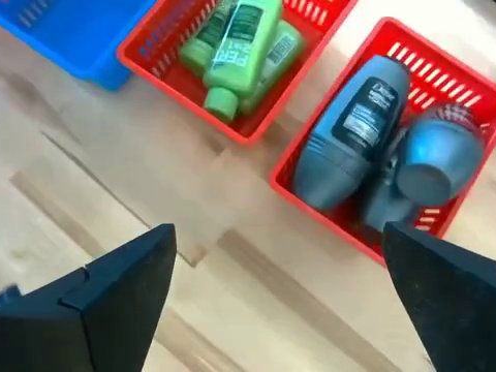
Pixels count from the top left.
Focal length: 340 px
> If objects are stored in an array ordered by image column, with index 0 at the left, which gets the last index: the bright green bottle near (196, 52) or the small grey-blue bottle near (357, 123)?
the small grey-blue bottle
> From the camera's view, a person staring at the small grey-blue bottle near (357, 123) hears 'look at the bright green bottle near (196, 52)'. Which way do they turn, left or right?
left
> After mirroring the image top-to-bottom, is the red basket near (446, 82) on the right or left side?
right
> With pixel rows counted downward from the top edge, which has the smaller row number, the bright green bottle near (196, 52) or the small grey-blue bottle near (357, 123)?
the bright green bottle
